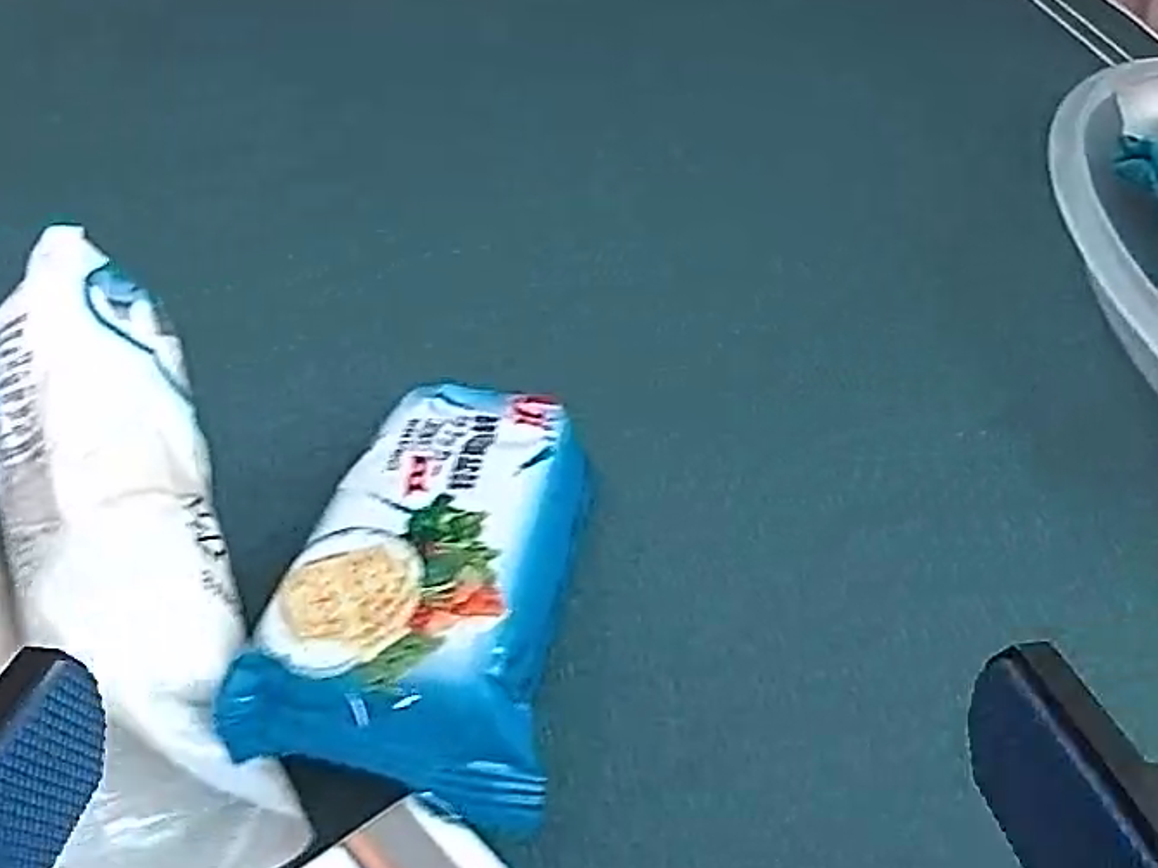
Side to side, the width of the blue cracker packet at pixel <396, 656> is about 5 centimetres.
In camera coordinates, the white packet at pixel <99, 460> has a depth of 18 centimetres.
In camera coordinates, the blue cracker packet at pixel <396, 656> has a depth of 16 centimetres.
